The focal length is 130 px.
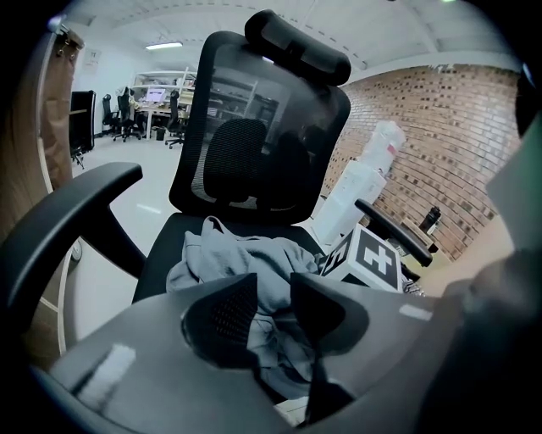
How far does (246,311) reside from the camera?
0.095 metres

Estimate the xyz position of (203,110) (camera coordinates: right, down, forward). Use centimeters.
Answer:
(-16.3, -24.4, 22.9)

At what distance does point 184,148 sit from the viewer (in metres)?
0.262

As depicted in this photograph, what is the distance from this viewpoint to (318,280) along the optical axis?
0.283 ft

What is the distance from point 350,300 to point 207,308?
80 millimetres

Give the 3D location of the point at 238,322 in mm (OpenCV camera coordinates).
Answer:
(-29, 90, 85)

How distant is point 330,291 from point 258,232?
317mm

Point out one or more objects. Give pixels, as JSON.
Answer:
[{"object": "cloth", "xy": [246, 264]}]

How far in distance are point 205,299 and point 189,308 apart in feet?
0.036

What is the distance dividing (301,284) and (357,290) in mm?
44

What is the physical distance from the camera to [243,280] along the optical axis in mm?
94

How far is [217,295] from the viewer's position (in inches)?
2.63

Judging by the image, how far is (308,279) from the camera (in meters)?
0.092

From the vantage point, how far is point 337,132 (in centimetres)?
32.6

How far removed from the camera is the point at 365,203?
0.367 metres
